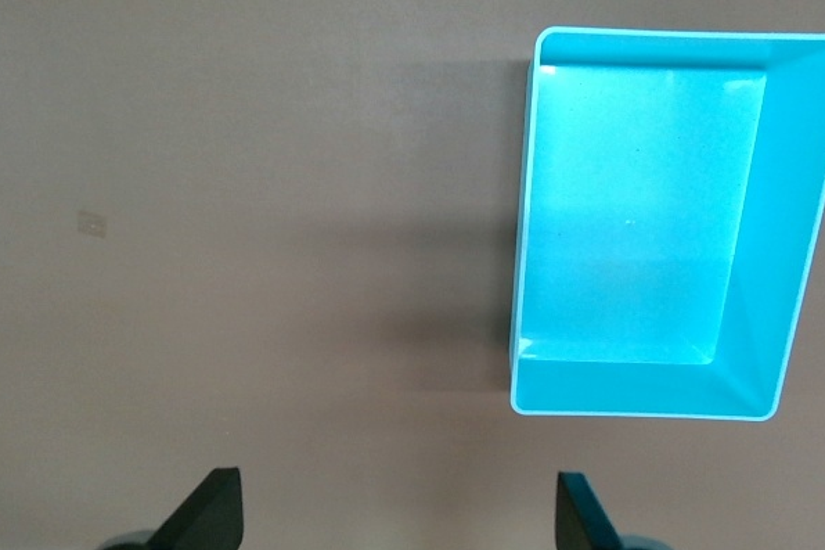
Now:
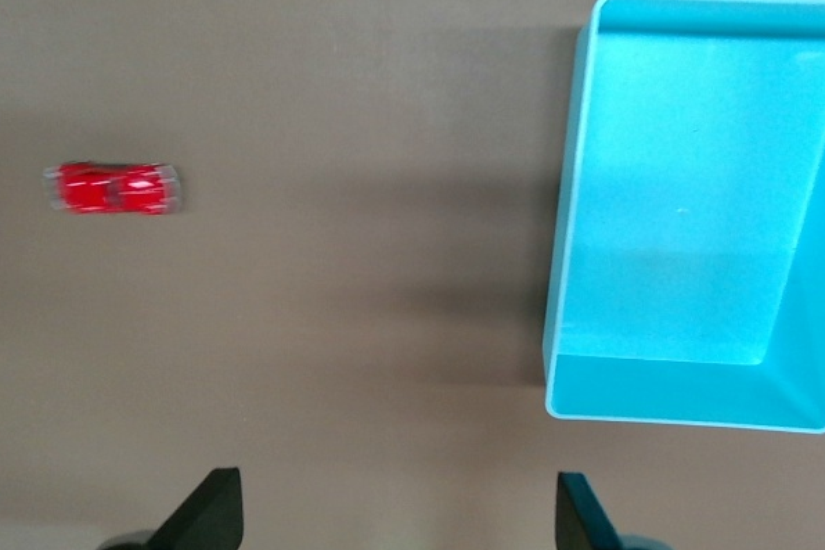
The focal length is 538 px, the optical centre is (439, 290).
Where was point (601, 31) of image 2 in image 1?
[543, 64]
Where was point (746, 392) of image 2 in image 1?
[697, 388]
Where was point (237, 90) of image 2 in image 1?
[220, 120]
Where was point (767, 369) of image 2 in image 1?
[716, 367]
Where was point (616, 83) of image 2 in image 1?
[565, 109]
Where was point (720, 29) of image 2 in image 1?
[652, 61]
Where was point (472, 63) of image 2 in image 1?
[435, 92]
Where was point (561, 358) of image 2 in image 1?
[523, 361]
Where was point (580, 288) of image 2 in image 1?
[541, 297]
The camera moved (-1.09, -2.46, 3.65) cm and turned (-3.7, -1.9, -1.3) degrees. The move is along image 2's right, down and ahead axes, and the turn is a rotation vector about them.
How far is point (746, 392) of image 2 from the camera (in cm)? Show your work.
Match in image 1: (697, 388)
Lens distortion: small
Without the rotation = (697, 388) rotated by (3.7, 1.9, 1.3) degrees = (715, 360)
Shift in y = 360 - 392 = -32 px
Pixels from centre = 360 - 290 = 70 px
Depth = (focal length * move down - pixels from centre * move ahead) / shift = (538 * (-2.46) - 70 * 3.65) / (-32) = (-1323.48 - 255.5) / (-32) = -1578.98 / (-32) = 49.3 cm
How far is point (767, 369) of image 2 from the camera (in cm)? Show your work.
Match in image 1: (716, 367)
Lens distortion: small
Without the rotation = (716, 367) rotated by (3.7, 1.9, 1.3) degrees = (735, 339)
Shift in x = 735 - 767 = -32 px
Pixels from centre = 735 - 439 = 296 px
Depth = (focal length * move right - pixels from centre * move ahead) / shift = (538 * (-1.09) - 296 * 3.65) / (-32) = (-586.42 - 1080.4) / (-32) = -1666.82 / (-32) = 52.1 cm
